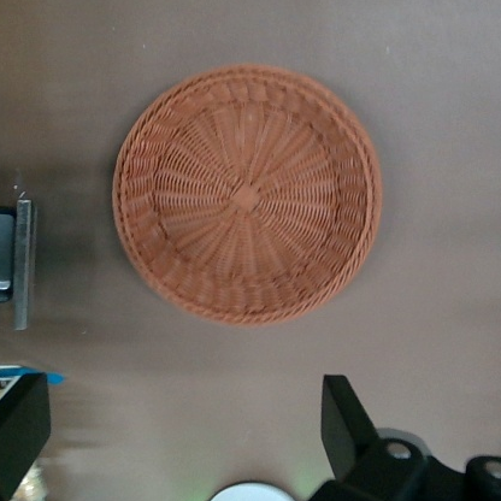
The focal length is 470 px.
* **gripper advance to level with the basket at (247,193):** 15.5 inches
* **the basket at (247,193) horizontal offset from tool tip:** right: 1.7 inches
